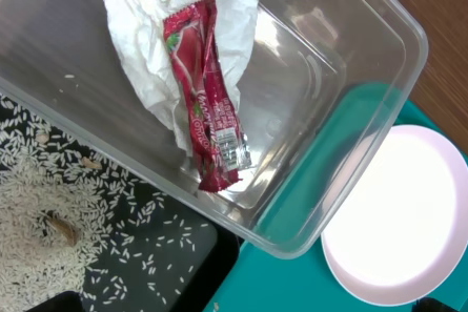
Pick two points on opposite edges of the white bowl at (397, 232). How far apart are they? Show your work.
Real size ≈ 18.4 cm
Edges: (357, 296), (456, 148)
Size in pixels = √((456 - 357)² + (296 - 148)²) = 178 px
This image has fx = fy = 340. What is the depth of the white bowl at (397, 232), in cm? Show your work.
Depth = focal length × real size / size in pixels = 340 × 18.4 / 178 = 35.1 cm
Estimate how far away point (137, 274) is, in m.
0.298
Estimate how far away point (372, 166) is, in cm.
34.5
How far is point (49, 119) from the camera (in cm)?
19.3
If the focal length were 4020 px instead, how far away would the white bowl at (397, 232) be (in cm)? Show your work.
Depth = focal length × real size / size in pixels = 4020 × 18.4 / 178 = 415.6 cm
